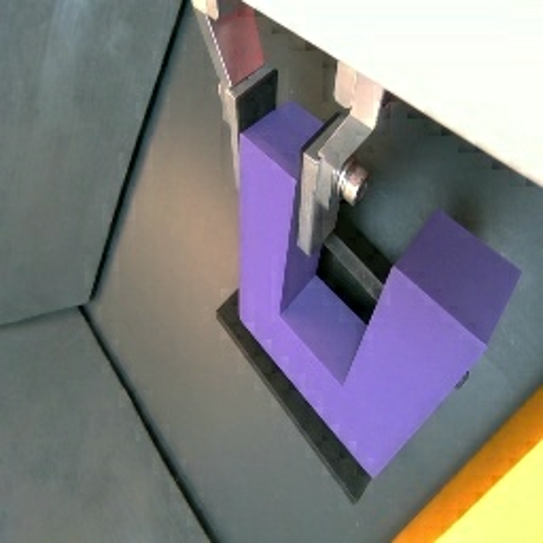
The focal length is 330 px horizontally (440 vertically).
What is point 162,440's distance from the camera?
31.6cm

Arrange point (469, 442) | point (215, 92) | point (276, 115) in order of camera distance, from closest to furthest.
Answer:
point (276, 115)
point (469, 442)
point (215, 92)

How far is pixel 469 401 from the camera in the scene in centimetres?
18.3

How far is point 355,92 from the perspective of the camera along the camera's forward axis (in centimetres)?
10.1

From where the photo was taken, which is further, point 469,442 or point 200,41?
point 200,41

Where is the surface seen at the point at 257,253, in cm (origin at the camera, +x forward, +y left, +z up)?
(16.0, 0.4, 0.6)

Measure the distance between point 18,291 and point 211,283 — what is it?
8.42 inches

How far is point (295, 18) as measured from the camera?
80mm

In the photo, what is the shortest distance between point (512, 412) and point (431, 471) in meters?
0.051

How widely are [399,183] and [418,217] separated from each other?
1.8cm

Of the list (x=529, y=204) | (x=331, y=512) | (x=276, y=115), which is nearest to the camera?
(x=276, y=115)

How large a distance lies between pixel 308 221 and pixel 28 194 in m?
0.289

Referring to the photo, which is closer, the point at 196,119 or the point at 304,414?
the point at 304,414

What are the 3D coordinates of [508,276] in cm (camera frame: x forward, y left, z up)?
(10.3, -7.6, -0.1)

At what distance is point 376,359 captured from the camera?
0.126 metres

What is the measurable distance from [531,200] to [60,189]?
0.347 metres

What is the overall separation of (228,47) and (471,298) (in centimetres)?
10.3

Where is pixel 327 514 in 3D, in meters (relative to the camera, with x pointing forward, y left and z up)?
(0.233, -0.044, -0.130)

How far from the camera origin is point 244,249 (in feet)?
0.551

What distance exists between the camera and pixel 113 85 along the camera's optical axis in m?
0.271

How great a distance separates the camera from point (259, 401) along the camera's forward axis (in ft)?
0.837

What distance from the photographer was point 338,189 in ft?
0.360

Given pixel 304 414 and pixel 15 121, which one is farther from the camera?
pixel 15 121
